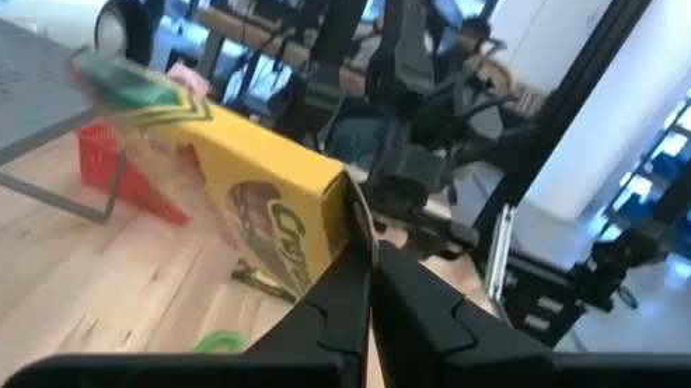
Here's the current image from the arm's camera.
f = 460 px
I'm checking: point <565, 158> further than 200 centimetres from the camera?
(a) Yes (b) No
Answer:
(a) Yes
I'm checking: point <393, 290> further than 10 centimetres from the camera?
(a) No (b) Yes
Answer:
(a) No
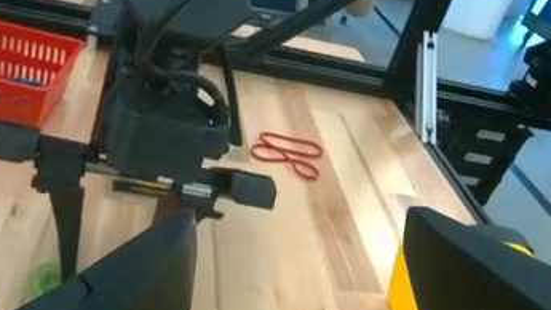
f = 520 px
I'm checking: point <444, 0> further than 100 centimetres from the camera?
(a) Yes (b) No
Answer:
(b) No
I'm checking: point <478, 122> further than 30 centimetres from the camera?
(a) Yes (b) No
Answer:
(a) Yes
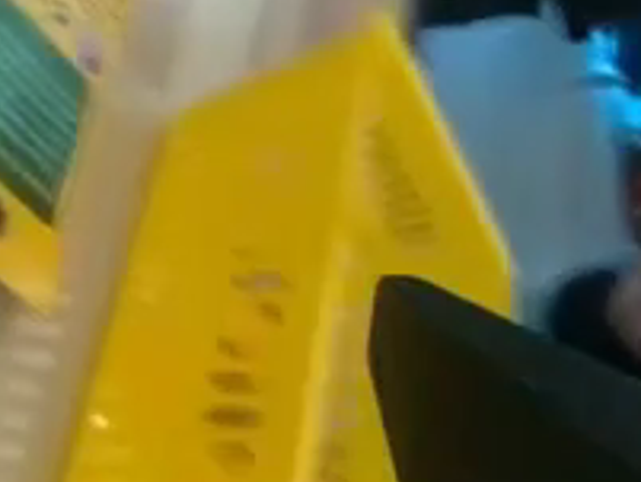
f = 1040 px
I'm checking: point <390, 110> further than 20 centimetres from the camera?
(a) Yes (b) No
Answer:
(a) Yes
I'm checking: point <403, 225> further than 70 centimetres from the camera?
(a) No (b) Yes
Answer:
(a) No
